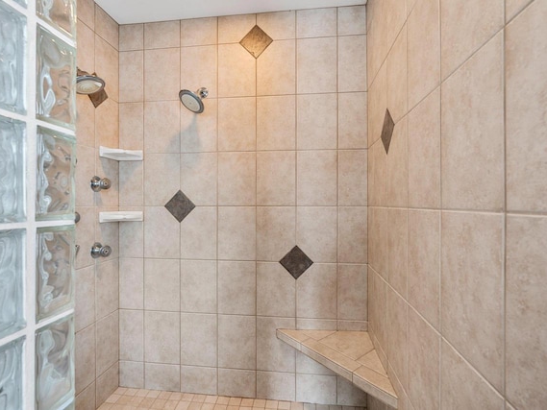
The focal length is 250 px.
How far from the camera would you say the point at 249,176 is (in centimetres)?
142

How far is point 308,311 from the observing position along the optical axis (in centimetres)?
137

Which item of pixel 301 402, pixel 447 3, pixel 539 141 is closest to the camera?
pixel 539 141

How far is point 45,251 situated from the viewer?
1.39ft

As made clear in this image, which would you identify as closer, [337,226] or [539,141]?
[539,141]

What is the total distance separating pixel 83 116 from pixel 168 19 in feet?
2.51

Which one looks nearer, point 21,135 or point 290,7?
point 21,135

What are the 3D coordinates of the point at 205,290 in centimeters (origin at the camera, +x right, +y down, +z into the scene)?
(-40, 50, 144)

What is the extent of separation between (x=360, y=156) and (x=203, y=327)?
131 cm

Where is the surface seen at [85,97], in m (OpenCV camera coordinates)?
(-0.97, -0.55, 1.27)

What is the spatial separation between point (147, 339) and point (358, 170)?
1561 millimetres

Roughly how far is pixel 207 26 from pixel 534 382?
1.84 metres

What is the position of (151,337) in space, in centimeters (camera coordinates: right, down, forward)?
(-72, 79, 147)

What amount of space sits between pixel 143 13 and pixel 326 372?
2.25 meters

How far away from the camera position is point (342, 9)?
1.36 meters

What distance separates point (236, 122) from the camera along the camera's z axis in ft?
4.68

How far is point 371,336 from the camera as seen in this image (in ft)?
4.12

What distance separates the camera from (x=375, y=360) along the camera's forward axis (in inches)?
42.4

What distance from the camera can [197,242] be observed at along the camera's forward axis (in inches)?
57.3

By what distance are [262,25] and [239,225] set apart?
1.14 meters

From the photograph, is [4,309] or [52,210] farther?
[52,210]

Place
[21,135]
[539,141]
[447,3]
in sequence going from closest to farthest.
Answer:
[539,141]
[21,135]
[447,3]

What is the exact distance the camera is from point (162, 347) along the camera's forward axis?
1464 mm
